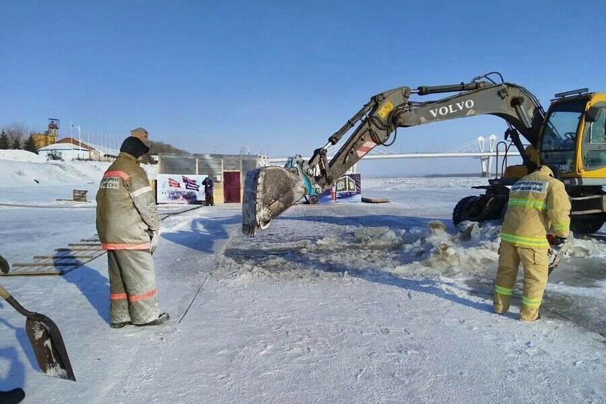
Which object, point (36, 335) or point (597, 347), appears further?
point (597, 347)

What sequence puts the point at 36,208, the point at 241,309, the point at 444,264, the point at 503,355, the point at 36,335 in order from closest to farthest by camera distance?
the point at 36,335
the point at 503,355
the point at 241,309
the point at 444,264
the point at 36,208

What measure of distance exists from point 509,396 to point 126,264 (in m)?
3.40

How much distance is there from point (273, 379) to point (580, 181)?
24.4 ft

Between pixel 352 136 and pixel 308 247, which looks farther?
pixel 308 247

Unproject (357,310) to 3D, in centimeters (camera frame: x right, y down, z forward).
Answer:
(61, 122, 456)

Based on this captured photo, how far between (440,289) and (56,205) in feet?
58.2

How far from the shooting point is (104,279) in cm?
582

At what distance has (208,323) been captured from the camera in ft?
13.6

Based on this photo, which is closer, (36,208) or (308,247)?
(308,247)

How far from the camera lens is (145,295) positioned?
157 inches

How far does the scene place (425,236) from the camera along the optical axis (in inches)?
331

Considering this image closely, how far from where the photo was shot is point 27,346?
11.7 ft

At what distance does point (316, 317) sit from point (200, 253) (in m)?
4.23

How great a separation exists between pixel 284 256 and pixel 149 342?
424 cm

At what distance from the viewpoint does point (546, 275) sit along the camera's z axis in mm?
4250

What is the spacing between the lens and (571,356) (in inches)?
134

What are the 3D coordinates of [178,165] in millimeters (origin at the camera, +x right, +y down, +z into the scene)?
(-7034, -2078, 23047)

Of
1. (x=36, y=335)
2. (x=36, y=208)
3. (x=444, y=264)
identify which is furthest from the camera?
(x=36, y=208)

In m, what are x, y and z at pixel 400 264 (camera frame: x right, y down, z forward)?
(1.64, 1.05, 6.84)

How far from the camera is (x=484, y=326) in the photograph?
4.07m

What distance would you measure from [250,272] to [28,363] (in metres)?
3.33

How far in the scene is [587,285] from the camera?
5656 mm
